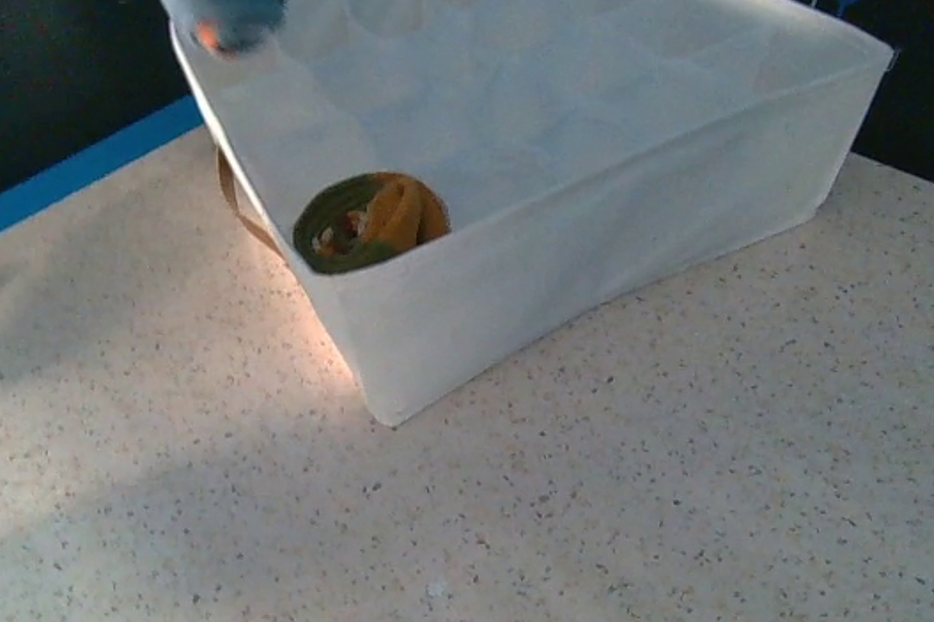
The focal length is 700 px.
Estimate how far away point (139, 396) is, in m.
0.424
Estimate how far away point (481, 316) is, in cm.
35.1
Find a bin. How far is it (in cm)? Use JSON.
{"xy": [603, 241], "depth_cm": 36.1}
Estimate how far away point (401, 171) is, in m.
0.395
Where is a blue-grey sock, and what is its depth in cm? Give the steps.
Pixel: (220, 4)
Edge pixels: (169, 15), (282, 15)
Apparent size = 282 − 169 = 113 px
True size ≈ 4.5 cm
Distance = focal length × true size ÷ apparent size = 700 × 4.5 ÷ 113 = 27.9 cm
